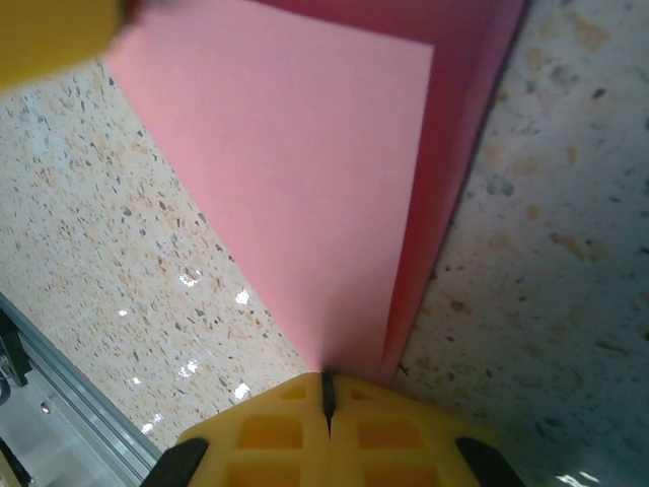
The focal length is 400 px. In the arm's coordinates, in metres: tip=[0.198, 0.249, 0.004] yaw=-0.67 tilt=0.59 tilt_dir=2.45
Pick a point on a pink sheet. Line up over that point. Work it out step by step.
Pink sheet: pixel (316, 122)
Spot straight below the gripper: (334, 391)
Gap right in the picture ≈ -0.001 m
Gap up in the picture ≈ 0.062 m
Picture right, in the arm's axes = (cos(yaw), sin(yaw)) = (cos(-0.67), sin(-0.67)) = (0.784, -0.621)
Picture up, in the arm's axes = (-sin(yaw), cos(yaw)) = (0.621, 0.784)
Move = gap right · picture right + gap up · picture up = -0.001 · (0.784, -0.621) + 0.062 · (0.621, 0.784) = (0.038, 0.049) m
Goal = tip + move = (0.198, 0.249) + (0.038, 0.049) = (0.236, 0.298) m
Distance to move = √(0.038² + 0.049²) = 0.062 m
Lined up to begin with (within 0.02 m)? 0.062 ≥ 0.02, so no
